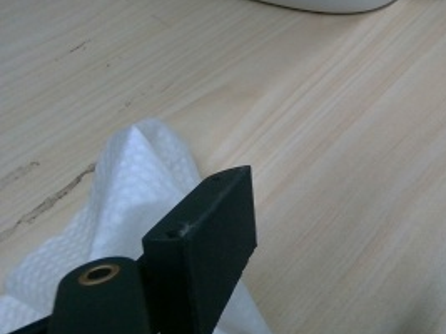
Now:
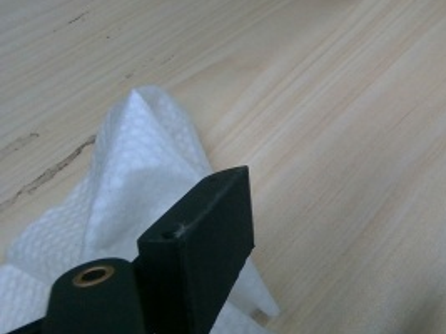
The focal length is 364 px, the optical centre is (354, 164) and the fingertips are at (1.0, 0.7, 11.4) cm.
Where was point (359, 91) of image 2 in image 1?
[354, 117]
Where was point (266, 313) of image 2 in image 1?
out of view
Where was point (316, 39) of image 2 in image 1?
[312, 66]
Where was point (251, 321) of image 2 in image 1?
out of view
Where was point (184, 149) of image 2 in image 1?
[182, 180]
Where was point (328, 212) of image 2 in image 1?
[324, 239]
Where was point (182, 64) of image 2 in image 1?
[181, 92]
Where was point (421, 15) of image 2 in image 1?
[414, 42]
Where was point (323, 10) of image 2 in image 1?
[318, 38]
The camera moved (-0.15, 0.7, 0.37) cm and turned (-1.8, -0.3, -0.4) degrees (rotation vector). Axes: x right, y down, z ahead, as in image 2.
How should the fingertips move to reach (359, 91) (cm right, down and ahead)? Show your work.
Same point in image 1: (354, 117)
Lens distortion: small, but the parallax is too slight for a reliable depth
Depth ≈ 18.1 cm
Right of the camera = (x - centre x) · depth / focal length = (359 - 354) · 18.1 / 364 = 0.2 cm
Down from the camera = (y - centre y) · depth / focal length = (91 - 164) · 18.1 / 364 = -3.6 cm
Offset = (right, down, depth) - fingertips = (0.2, -3.6, 18.1) - (1.0, 0.7, 11.4) = (-0.8, -4.3, 6.7) cm
Between the fingers? no
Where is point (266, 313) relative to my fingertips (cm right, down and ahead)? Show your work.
Same point in image 1: out of view, so can't triangulate
Depth ≈ 12.4 cm
Right of the camera = (x - centre x) · depth / focal length = (266 - 354) · 12.4 / 364 = -3.0 cm
Down from the camera = (y - centre y) · depth / focal length = (313 - 164) · 12.4 / 364 = 5.1 cm
Offset = (right, down, depth) - fingertips = (-3.0, 5.1, 12.4) - (1.0, 0.7, 11.4) = (-4.0, 4.4, 1.0) cm
Between the fingers? no
